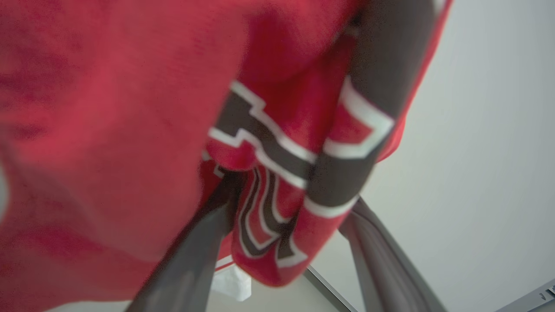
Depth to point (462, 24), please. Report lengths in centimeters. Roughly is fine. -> Estimated at 39 cm.
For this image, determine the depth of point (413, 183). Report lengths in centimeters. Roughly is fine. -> Depth: 50 cm.
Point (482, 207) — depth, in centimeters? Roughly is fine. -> 43 cm or so.
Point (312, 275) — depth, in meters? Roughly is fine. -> 0.70 m from the camera.
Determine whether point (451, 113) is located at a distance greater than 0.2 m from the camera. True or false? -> True.
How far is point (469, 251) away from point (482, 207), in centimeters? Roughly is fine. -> Somewhere around 11 cm.
